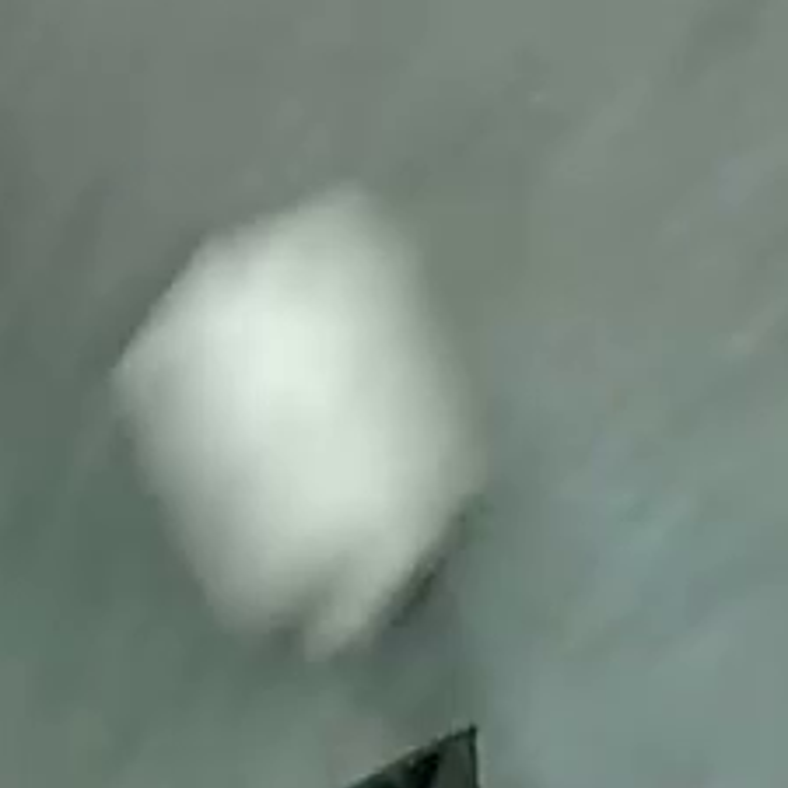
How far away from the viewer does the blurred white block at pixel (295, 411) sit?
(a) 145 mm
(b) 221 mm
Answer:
b
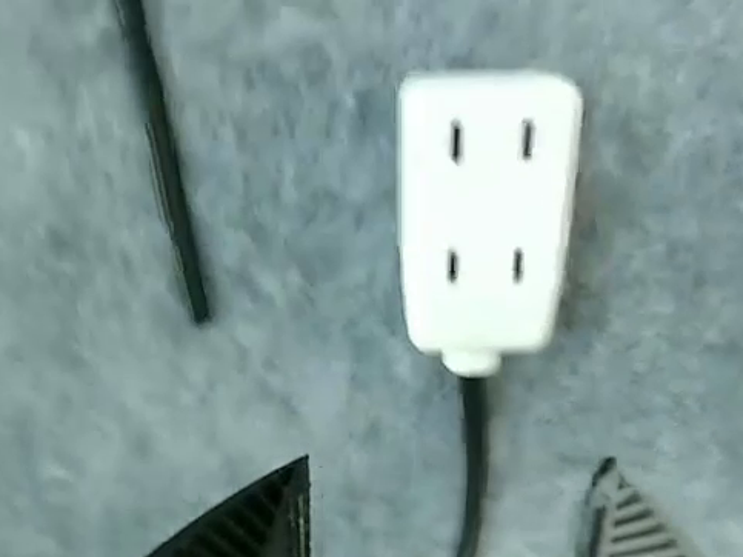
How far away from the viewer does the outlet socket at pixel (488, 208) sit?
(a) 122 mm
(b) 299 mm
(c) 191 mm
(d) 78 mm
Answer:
a
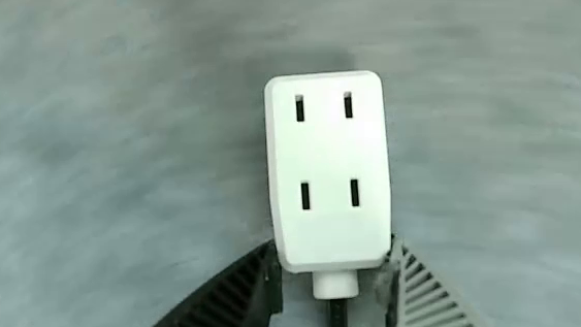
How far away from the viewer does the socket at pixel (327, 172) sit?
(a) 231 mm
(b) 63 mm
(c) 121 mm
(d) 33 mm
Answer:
c
